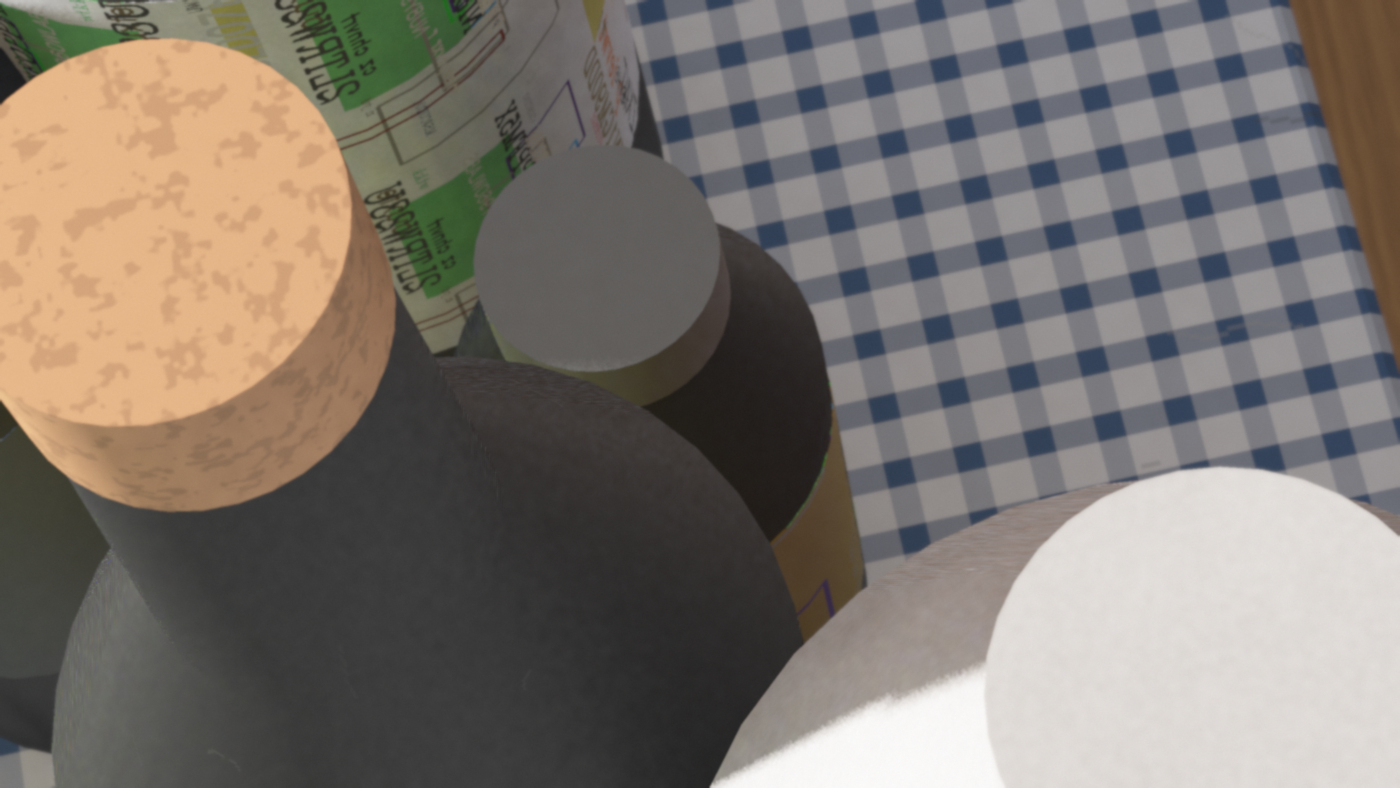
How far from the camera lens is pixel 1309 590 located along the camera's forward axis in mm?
229

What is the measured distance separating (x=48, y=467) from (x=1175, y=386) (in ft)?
0.605

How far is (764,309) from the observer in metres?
0.466

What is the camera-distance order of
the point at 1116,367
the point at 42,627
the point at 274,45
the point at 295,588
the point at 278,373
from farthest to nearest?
the point at 1116,367, the point at 42,627, the point at 274,45, the point at 295,588, the point at 278,373

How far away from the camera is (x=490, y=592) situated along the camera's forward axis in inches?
12.33

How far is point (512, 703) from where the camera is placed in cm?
31.9

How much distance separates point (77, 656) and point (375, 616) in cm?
6.8

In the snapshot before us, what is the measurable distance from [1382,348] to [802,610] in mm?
112

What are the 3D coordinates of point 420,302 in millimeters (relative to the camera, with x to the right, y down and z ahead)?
(-40, -13, 523)

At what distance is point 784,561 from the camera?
1.613 ft

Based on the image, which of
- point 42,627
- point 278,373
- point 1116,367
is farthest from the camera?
point 1116,367

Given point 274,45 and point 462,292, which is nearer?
point 274,45

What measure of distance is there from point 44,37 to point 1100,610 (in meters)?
0.250

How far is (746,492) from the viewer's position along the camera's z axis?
1.534 ft

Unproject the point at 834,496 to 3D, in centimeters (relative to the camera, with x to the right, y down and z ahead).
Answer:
(1.8, 1.4, 50.0)

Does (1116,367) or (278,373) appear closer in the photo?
(278,373)

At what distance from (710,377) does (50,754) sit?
0.160 meters

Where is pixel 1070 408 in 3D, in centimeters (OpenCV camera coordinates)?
(5.7, 0.2, 56.8)

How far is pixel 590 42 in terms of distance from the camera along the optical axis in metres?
0.510

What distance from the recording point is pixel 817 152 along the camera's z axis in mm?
589

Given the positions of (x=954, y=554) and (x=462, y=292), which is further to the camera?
(x=462, y=292)

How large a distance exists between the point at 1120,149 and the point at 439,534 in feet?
1.000

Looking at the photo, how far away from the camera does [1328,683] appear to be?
226mm
